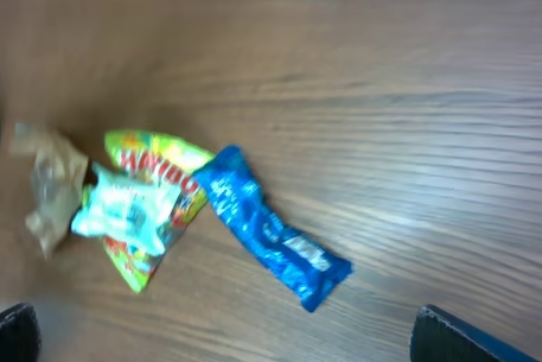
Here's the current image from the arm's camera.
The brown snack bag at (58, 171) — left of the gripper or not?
yep
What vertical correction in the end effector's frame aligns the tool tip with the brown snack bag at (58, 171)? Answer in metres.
down by 0.114 m
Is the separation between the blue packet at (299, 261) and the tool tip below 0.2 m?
nope
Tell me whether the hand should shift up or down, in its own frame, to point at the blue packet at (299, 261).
down
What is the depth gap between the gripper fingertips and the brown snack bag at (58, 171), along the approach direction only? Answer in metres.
0.367 m
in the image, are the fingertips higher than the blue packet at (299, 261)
nope
